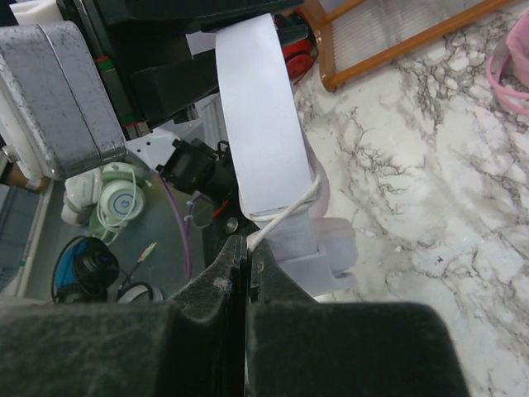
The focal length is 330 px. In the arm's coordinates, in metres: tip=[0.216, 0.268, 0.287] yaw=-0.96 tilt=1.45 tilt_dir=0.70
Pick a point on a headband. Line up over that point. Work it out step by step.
Headband: pixel (252, 107)
Where the gripper would land: (254, 243)
Offset right in the picture ≈ 0.024 m
Offset up in the picture ≈ 0.047 m
Picture right, in the arm's axes = (cos(yaw), sin(yaw)) = (cos(-0.96), sin(-0.96)) = (0.574, -0.819)
Picture up, in the arm's axes = (-sin(yaw), cos(yaw)) = (0.819, 0.574)
Move = offset right · picture right + offset up · picture up = 0.024 · (0.574, -0.819) + 0.047 · (0.819, 0.574) = (0.052, 0.007) m
Goal = tip + move = (0.216, 0.268) + (0.052, 0.007) = (0.268, 0.275) m
Length of the move = √(0.052² + 0.007²) = 0.052 m
Lined up already (within 0.02 m)? 0.052 ≥ 0.02, so no
